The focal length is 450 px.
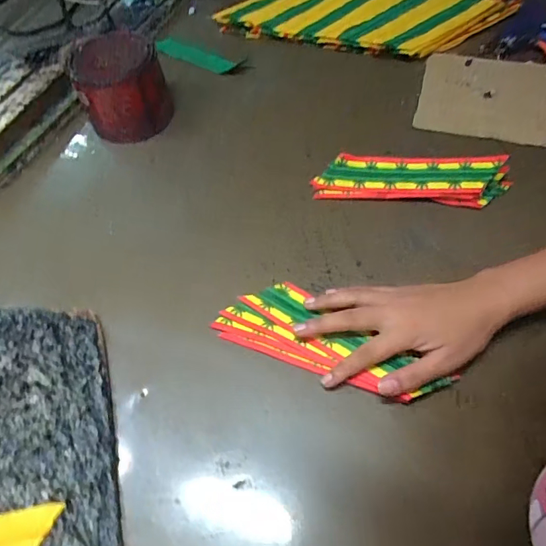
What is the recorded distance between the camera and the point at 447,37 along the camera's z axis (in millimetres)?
656

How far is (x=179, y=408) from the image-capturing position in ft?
1.25

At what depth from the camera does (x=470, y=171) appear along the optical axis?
0.49m

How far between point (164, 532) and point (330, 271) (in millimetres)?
267

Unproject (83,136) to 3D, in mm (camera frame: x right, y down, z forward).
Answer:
(-236, -171, 567)

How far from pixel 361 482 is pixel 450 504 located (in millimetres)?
70

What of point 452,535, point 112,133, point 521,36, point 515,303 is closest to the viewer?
point 452,535

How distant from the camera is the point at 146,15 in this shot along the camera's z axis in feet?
2.35

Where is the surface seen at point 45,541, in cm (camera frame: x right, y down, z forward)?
(-15.7, 18.6, 31.3)

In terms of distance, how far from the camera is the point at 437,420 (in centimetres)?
37.8

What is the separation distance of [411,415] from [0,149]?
54.5 centimetres

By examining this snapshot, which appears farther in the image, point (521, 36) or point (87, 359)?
point (521, 36)

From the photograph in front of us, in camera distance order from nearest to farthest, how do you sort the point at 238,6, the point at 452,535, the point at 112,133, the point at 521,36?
the point at 452,535 → the point at 112,133 → the point at 521,36 → the point at 238,6

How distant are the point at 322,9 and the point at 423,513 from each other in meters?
0.69

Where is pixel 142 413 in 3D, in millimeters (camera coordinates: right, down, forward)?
(-110, 119, 383)

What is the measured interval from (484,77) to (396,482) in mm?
528

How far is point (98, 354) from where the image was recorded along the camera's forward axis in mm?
405

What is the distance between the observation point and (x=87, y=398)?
38.2 cm

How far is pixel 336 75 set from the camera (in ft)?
2.16

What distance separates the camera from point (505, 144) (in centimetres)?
53.7

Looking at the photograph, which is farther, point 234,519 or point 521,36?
point 521,36

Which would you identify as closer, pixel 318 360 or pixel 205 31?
pixel 318 360

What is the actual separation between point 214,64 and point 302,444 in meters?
0.56
